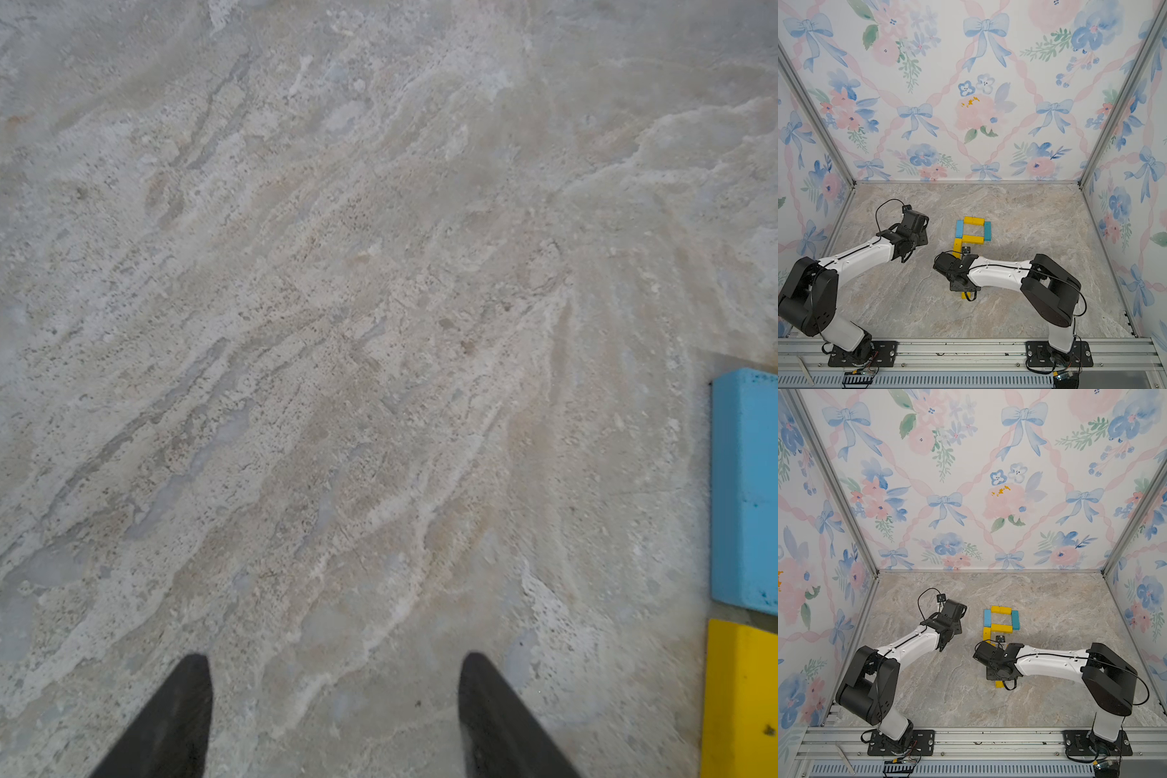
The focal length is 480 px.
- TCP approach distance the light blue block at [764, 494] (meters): 0.086
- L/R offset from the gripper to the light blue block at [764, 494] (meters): right 0.163
